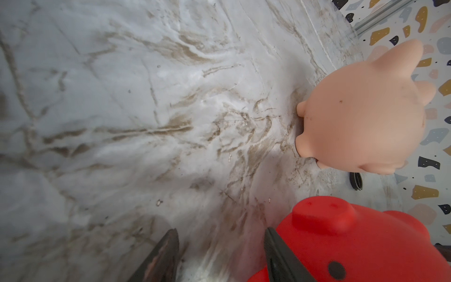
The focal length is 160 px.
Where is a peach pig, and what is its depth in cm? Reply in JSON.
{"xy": [363, 115], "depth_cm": 14.3}
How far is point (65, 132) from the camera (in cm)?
7.9
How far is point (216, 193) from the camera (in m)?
0.121
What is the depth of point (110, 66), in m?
0.096
